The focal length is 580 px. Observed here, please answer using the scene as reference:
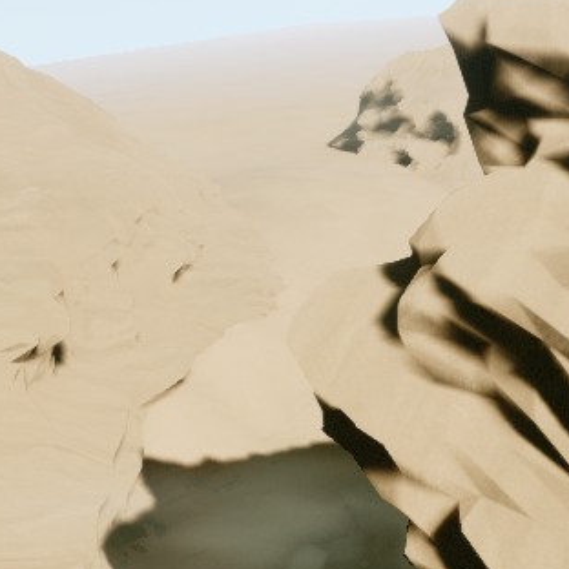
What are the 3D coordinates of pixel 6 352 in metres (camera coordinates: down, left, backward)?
(2.28, 9.08, -19.51)

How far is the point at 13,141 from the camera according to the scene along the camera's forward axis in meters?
32.8

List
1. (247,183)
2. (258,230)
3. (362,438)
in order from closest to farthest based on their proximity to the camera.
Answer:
1. (362,438)
2. (258,230)
3. (247,183)

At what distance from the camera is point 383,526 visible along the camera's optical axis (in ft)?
72.7

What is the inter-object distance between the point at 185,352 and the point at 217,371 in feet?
10.5

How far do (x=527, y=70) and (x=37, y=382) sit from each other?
19.8 metres

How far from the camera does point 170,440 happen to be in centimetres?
2820

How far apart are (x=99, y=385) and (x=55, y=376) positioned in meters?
2.30

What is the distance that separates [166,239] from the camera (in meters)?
34.8

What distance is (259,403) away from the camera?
34.1 m

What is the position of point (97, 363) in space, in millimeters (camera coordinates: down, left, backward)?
(3645, 8420, -26741)

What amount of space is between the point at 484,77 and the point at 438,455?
4.93m

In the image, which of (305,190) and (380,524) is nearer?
(380,524)

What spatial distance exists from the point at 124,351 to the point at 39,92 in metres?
20.9

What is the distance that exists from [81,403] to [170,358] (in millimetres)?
7360

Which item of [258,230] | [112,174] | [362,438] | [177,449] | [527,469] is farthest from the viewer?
[258,230]

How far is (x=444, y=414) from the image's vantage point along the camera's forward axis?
18.4ft

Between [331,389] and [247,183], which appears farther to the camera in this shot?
[247,183]

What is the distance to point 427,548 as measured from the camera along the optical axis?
17.3 feet

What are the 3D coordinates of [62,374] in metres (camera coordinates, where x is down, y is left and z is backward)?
(3.64, 8.78, -23.55)

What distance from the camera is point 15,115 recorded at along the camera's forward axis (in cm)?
3453

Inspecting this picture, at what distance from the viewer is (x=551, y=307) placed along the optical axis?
4.95 metres

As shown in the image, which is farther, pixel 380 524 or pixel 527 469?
pixel 380 524
